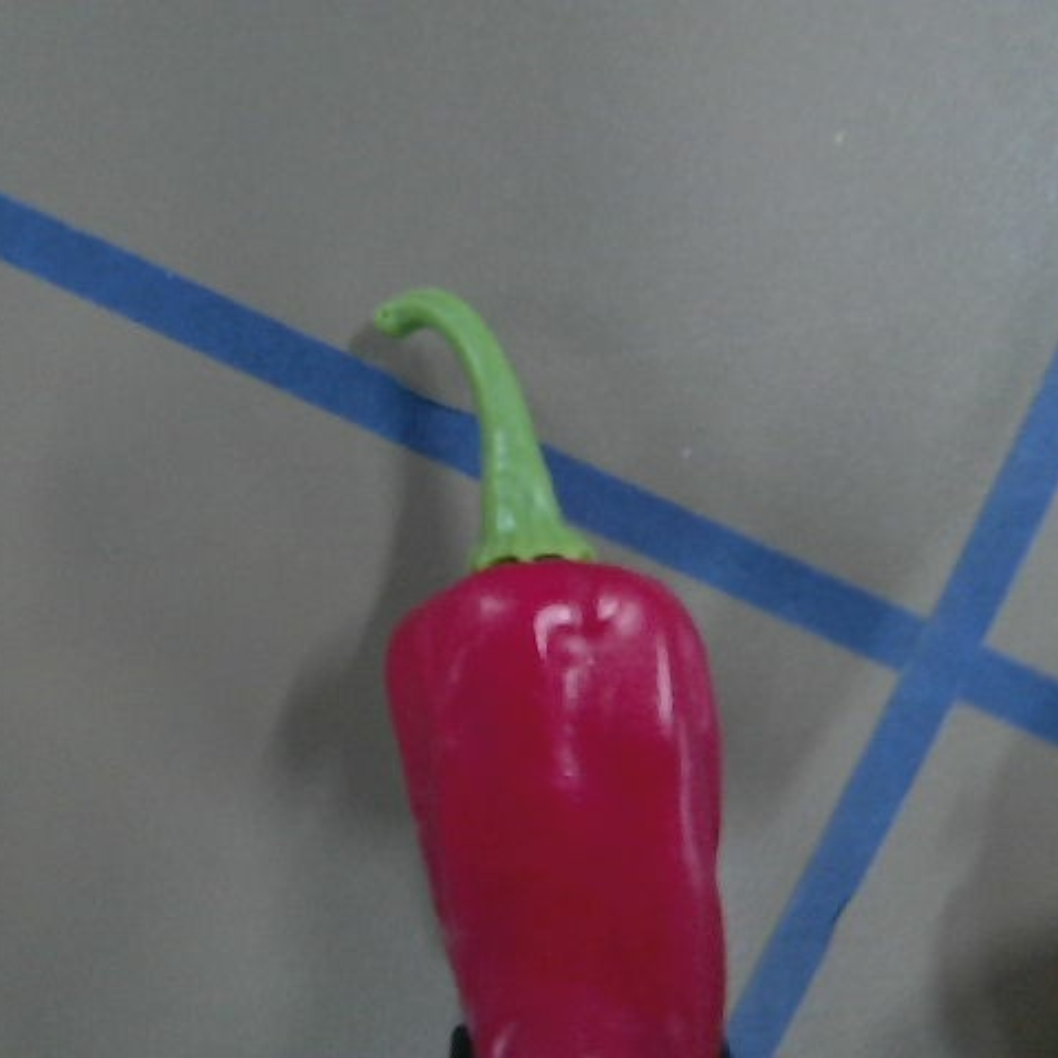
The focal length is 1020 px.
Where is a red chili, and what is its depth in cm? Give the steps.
Location: (547, 684)
Edges: (388, 679), (705, 670)
Apparent size = √((705 - 388)² + (679 - 670)²) = 317 px
Real size ≈ 4.5 cm
Distance = focal length × real size / apparent size = 1020 × 4.5 / 317 = 14.5 cm
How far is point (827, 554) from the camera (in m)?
0.21
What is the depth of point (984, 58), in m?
0.20
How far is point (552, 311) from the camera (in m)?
0.20
